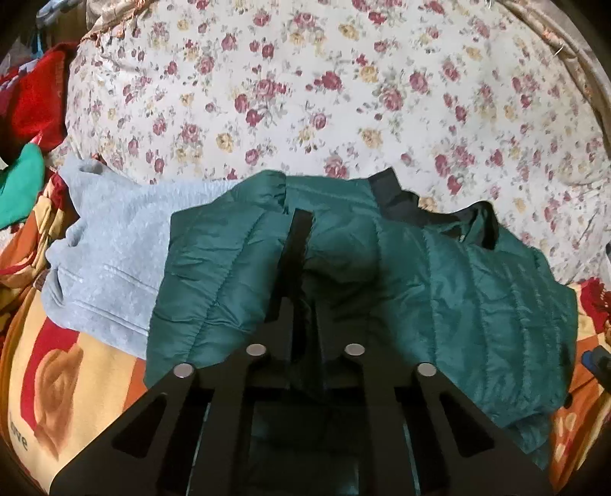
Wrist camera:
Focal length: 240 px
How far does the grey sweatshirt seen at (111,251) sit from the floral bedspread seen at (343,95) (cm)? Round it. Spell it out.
thirty-one centimetres
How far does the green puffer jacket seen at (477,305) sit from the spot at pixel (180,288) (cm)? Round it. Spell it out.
twenty-two centimetres
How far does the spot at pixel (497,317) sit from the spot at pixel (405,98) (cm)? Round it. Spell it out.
twenty-five centimetres
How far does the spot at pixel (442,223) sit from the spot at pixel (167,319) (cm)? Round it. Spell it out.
twenty-seven centimetres
